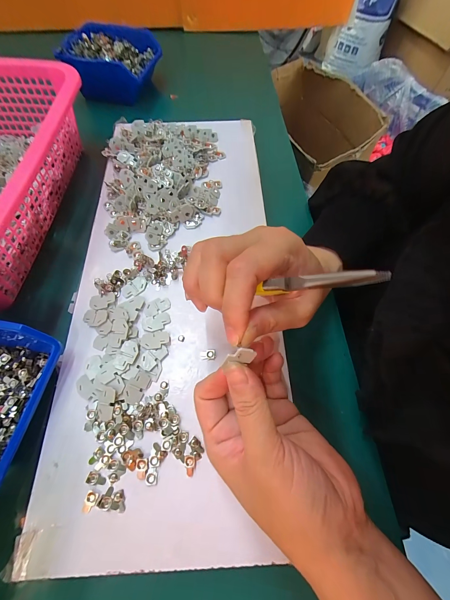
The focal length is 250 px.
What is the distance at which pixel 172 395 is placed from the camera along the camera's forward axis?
0.216 m

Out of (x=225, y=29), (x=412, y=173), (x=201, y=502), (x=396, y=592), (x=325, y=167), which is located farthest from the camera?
(x=325, y=167)

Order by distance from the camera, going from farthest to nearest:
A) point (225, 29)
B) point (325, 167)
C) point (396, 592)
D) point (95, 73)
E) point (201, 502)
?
point (325, 167) → point (225, 29) → point (95, 73) → point (201, 502) → point (396, 592)

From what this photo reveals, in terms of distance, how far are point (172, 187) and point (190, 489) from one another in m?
0.305

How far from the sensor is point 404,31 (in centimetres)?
151.8

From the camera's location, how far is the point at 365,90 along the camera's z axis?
110.8 centimetres

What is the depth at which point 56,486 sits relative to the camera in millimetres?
188

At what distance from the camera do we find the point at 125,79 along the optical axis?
38.2 centimetres

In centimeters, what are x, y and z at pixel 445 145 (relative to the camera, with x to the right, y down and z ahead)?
(19.1, -13.4, 21.5)

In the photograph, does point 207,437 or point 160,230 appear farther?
point 160,230

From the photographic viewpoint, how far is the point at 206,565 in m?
0.169

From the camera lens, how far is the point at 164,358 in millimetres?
228

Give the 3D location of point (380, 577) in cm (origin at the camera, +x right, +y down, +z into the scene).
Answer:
(8.2, 14.7, 13.1)

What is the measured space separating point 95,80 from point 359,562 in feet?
2.052

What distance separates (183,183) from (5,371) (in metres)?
0.264

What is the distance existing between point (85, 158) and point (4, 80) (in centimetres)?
11.9

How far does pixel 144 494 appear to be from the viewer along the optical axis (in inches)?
7.30

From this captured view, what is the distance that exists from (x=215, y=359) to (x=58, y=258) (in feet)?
0.886

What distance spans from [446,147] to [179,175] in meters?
0.266

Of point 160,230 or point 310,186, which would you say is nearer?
point 160,230

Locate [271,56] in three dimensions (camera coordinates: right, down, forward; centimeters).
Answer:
(20.2, -105.1, 106.9)

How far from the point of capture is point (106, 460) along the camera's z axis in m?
0.193

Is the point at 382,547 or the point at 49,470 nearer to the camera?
the point at 382,547
